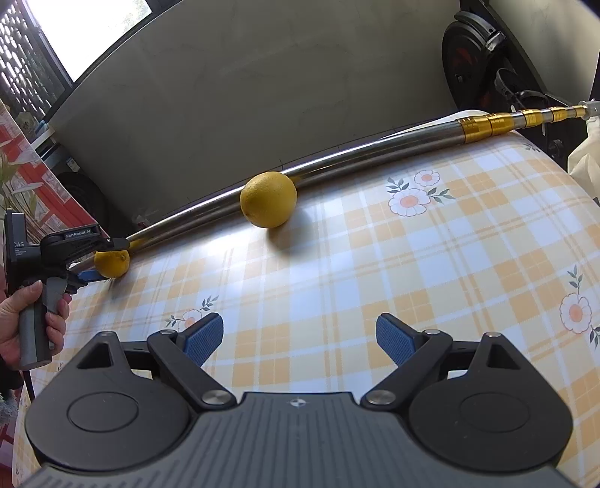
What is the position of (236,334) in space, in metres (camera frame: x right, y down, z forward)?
(-0.052, 0.073, 0.225)

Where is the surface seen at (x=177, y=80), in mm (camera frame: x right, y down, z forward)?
(-551, -769, 1033)

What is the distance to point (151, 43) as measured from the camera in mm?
873

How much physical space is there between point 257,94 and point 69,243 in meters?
1.112

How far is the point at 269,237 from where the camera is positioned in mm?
289

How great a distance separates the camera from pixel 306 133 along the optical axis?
1271mm

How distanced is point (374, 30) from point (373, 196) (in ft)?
3.578

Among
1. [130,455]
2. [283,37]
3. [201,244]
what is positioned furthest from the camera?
[283,37]

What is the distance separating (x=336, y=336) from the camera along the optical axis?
0.190 meters

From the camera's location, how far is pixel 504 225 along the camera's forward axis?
18.4 centimetres

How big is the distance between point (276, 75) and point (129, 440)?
1.292 meters

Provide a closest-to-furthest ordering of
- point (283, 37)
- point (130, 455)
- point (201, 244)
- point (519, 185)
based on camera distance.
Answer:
point (130, 455) < point (519, 185) < point (201, 244) < point (283, 37)

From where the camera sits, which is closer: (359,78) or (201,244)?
(201,244)

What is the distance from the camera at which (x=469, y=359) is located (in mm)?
71

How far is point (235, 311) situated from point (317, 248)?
0.306ft

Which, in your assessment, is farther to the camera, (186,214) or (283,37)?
(283,37)

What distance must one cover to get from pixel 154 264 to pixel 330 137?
1148 millimetres

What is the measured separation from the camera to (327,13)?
84.2 centimetres

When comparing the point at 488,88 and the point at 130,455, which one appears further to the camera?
the point at 488,88

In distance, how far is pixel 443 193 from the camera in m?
0.232

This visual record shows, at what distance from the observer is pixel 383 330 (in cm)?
12.4

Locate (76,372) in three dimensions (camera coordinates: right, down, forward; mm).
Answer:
(-59, 33, 51)

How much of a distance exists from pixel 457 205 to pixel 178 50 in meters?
1.278
